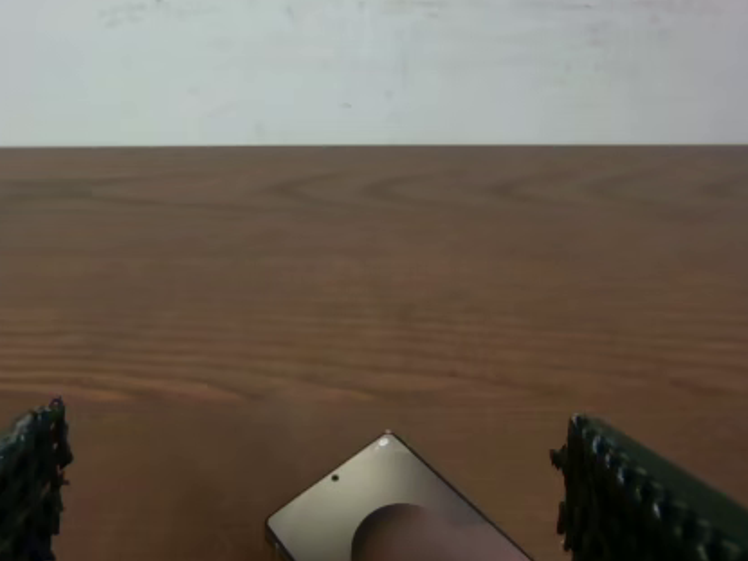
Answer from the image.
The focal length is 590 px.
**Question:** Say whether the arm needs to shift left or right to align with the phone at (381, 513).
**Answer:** Right.

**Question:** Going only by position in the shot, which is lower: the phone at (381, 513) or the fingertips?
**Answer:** The phone at (381, 513).

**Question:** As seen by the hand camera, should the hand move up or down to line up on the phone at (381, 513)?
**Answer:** Down.

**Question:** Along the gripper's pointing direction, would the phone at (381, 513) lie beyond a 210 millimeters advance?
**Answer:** Nope.

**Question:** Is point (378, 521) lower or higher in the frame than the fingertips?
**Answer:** Lower.

